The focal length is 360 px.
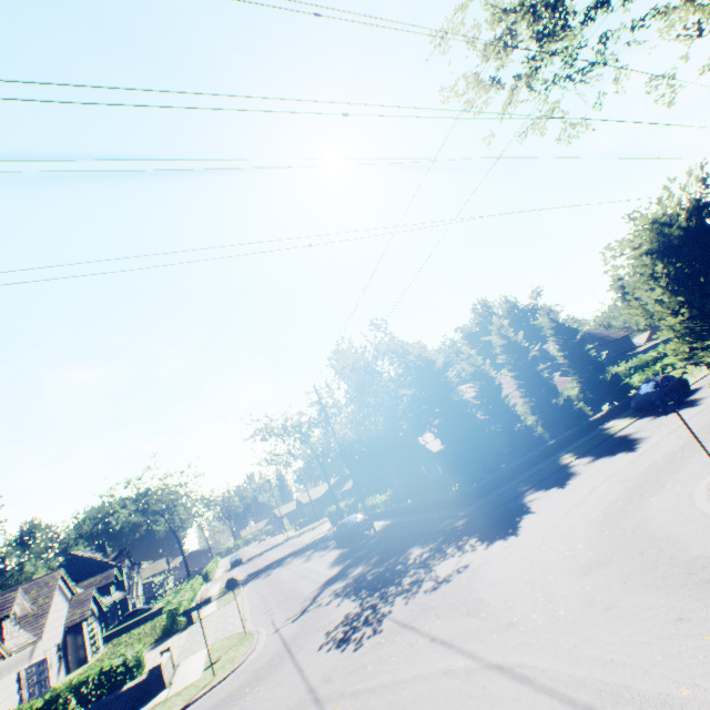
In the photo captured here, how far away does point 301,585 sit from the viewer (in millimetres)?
20344

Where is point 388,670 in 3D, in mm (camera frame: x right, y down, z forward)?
(734, 6845, 7699)

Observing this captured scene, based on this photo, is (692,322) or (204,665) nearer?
(692,322)

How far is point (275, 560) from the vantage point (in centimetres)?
3869

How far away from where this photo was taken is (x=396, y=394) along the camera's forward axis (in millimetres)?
26906

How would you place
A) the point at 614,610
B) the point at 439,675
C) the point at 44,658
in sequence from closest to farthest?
1. the point at 614,610
2. the point at 439,675
3. the point at 44,658

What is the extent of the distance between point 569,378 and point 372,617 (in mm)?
30598

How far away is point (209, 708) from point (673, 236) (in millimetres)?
16296

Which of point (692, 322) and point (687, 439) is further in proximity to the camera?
point (687, 439)

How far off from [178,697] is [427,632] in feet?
31.0

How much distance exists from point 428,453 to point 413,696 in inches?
1305

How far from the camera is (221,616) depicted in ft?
71.9

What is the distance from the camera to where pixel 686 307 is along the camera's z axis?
23.2 feet

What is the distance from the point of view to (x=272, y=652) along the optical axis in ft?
39.2

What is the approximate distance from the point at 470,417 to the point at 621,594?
55.0 feet

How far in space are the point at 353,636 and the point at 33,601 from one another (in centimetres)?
3270

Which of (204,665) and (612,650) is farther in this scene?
(204,665)

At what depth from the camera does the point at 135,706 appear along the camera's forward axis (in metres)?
12.8

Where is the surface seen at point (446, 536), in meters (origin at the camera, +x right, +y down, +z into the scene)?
(4.17, 8.26, 16.17)

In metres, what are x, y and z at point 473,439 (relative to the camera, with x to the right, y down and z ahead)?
(7.96, 5.72, 23.91)

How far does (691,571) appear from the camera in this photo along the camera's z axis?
20.7 ft

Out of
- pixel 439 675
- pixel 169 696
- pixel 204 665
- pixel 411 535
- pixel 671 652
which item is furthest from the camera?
pixel 411 535

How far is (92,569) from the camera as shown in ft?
157
